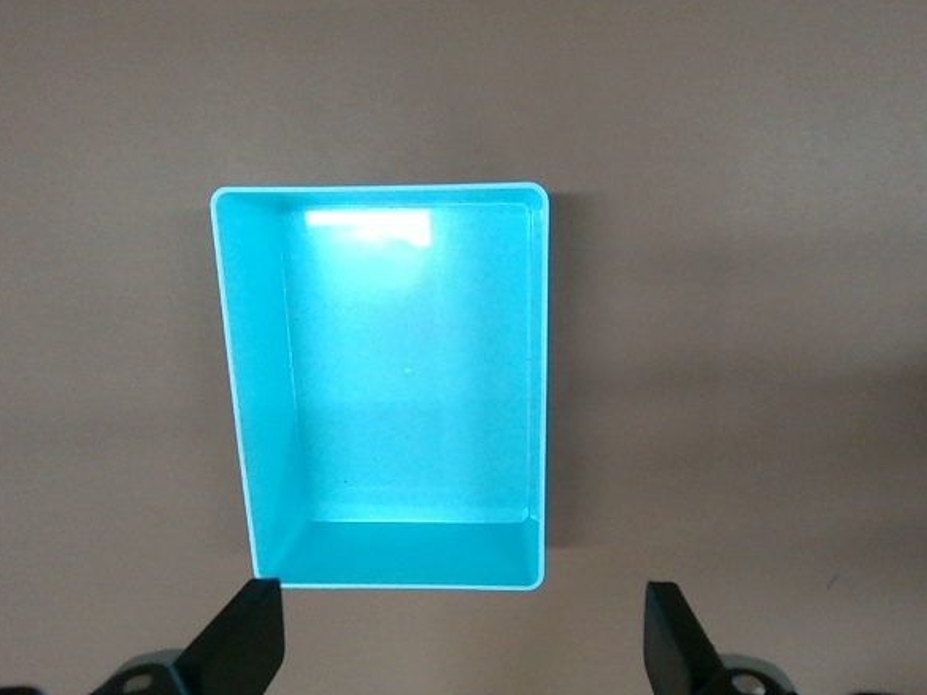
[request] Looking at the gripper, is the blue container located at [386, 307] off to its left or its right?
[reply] Left!
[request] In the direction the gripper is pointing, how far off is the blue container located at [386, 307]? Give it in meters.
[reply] That'd be 0.400 meters.
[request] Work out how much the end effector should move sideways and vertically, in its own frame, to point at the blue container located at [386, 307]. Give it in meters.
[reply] You'd move 0.094 meters left and 0.097 meters up.
